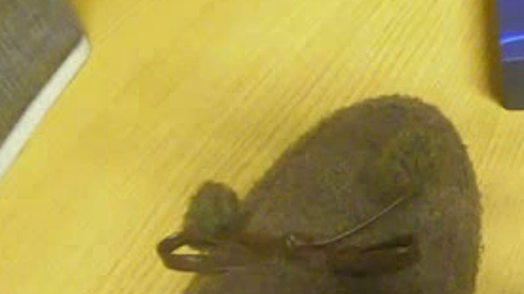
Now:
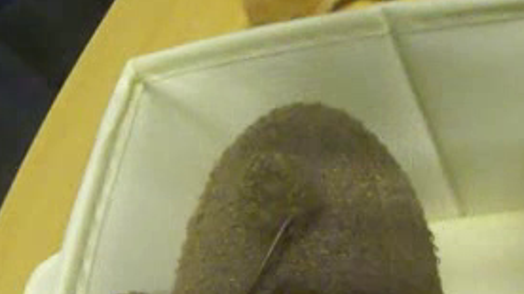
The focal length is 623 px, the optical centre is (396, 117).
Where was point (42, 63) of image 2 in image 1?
out of view
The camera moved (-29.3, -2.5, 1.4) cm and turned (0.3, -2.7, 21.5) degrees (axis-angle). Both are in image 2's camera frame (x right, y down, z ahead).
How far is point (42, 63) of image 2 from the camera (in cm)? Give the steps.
In image 1: out of view, so can't triangulate
Estimated depth ≈ 75.3 cm
